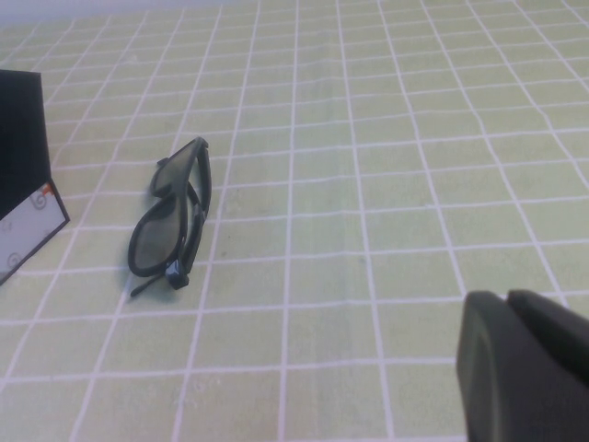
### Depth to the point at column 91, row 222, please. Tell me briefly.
I'd say 39.5 cm.

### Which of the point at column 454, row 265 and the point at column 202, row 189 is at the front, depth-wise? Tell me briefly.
Should be the point at column 454, row 265.

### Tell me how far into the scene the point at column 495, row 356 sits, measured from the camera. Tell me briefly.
Maybe 9.0 cm.

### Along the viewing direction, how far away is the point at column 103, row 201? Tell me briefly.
Around 41.3 cm.

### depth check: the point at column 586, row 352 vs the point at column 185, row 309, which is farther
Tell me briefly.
The point at column 185, row 309 lies farther out.

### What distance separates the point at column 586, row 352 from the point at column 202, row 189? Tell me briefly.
approx 33.4 cm

